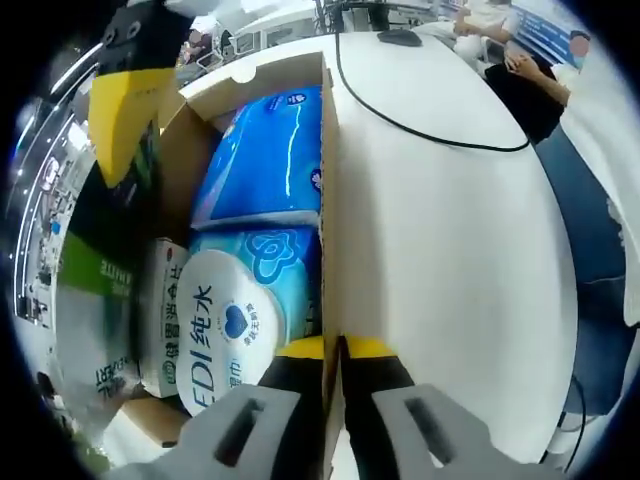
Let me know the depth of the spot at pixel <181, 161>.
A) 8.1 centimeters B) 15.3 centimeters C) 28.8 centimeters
B)
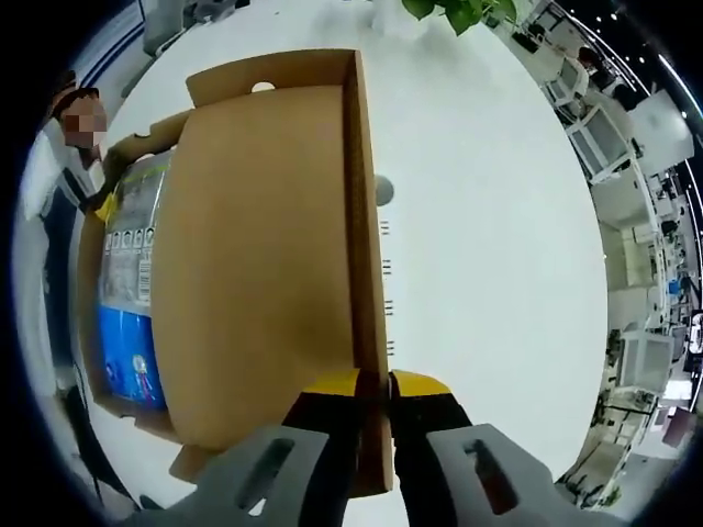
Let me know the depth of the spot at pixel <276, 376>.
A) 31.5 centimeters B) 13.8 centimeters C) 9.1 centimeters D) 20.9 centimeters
B)
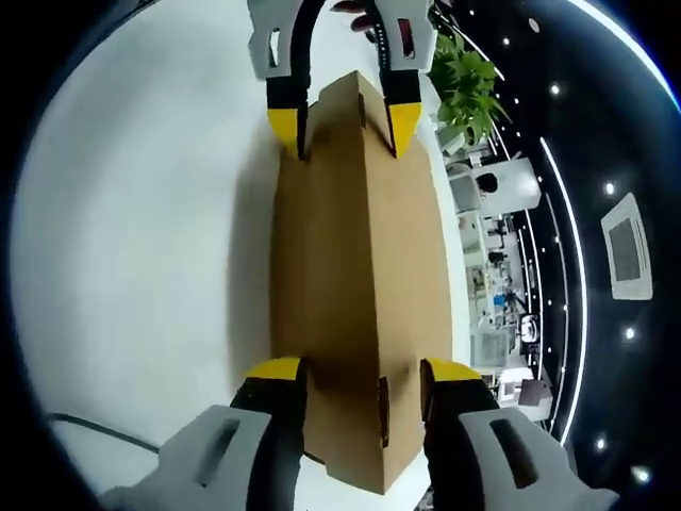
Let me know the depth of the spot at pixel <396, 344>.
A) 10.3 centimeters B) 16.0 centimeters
A)
